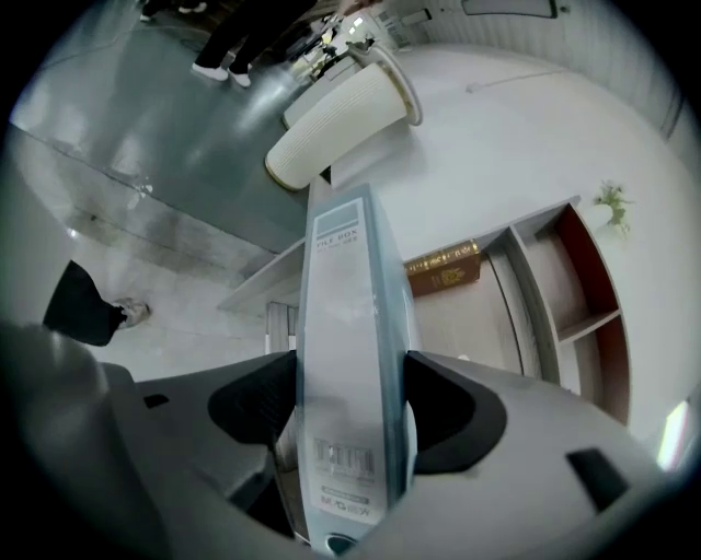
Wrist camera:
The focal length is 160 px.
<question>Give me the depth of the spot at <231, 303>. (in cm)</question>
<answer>54.7</answer>
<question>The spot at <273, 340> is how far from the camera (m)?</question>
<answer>0.515</answer>
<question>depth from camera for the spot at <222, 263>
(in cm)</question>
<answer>63.4</answer>
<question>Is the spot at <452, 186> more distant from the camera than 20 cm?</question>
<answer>Yes.</answer>
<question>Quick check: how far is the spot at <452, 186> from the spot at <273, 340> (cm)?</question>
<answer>91.3</answer>
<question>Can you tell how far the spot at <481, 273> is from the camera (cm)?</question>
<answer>44.2</answer>
